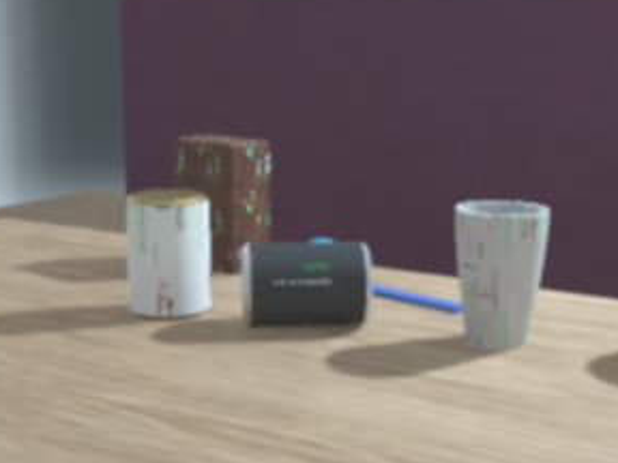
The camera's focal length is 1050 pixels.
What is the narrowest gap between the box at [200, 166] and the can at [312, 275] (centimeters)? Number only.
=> 16
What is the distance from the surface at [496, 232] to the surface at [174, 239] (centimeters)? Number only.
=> 29
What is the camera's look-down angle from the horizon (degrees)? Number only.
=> 11
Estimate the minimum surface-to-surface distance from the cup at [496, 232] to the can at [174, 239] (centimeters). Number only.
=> 23
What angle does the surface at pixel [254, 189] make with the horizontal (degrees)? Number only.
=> 90
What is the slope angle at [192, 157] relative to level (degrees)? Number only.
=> 90
